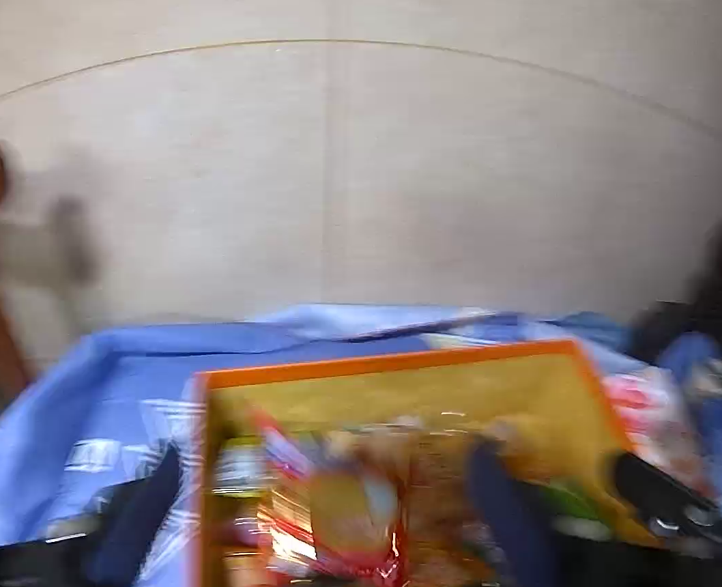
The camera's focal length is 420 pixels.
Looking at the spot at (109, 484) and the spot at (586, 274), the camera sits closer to the spot at (109, 484).
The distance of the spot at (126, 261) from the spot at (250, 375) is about 23.6cm.
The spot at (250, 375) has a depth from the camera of 30.4cm.
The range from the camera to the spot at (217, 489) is 26.9cm.
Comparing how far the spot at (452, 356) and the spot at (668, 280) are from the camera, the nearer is the spot at (452, 356).
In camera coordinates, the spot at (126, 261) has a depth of 42.0cm.
